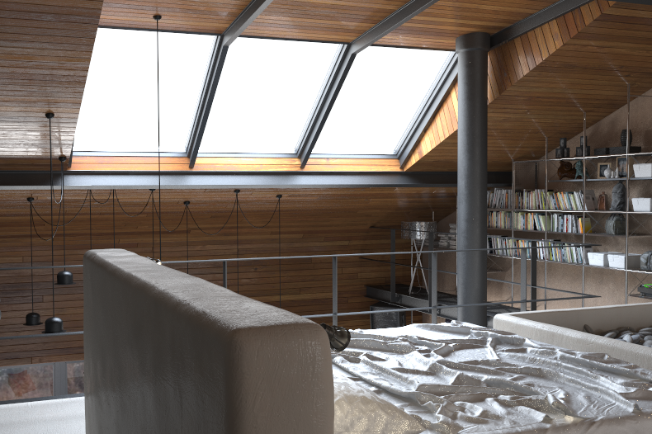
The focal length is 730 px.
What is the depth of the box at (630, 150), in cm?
750.2
